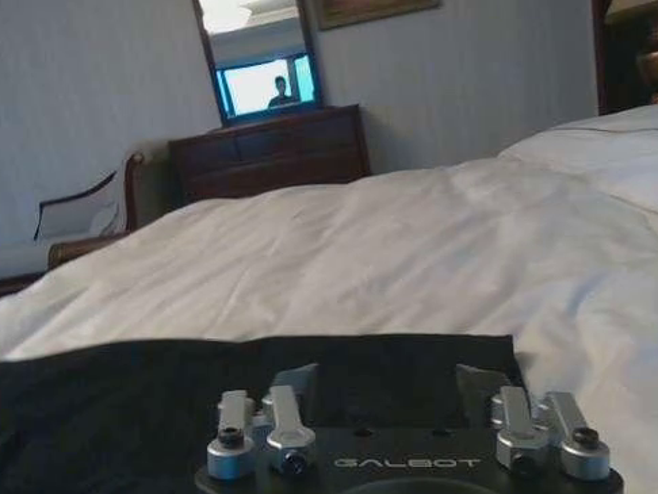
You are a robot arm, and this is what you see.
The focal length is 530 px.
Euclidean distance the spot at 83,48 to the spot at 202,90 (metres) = 0.81
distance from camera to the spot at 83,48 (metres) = 3.59
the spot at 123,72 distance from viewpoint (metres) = 3.60
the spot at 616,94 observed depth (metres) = 3.21
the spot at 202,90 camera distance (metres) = 3.59
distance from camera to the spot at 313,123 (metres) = 3.12
